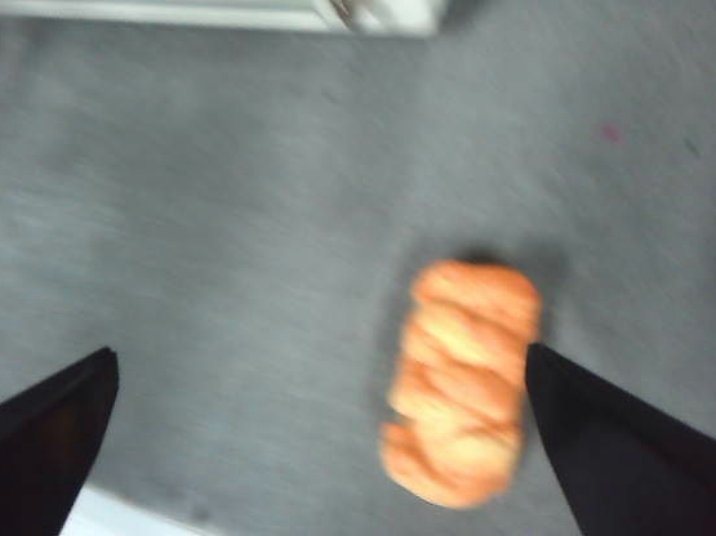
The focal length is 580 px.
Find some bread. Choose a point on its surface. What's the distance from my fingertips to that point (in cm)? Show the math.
Where the fingertips would meet: pixel (326, 364), depth ≈ 12.3 cm
Bread: pixel (463, 380), depth ≈ 24.8 cm
Forward = object depth − fingertip depth = 24.8 − 12.3 = 12.5 cm
Right of the fingertips ≈ 6.0 cm
Down from the fingertips ≈ 3.7 cm
Distance = √(forward² + right² + down²) = √(12.5² + 6.0² + 3.7²) = 14.4 cm
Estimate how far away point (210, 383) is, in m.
0.33
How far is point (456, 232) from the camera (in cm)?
30.9
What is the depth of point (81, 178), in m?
0.40
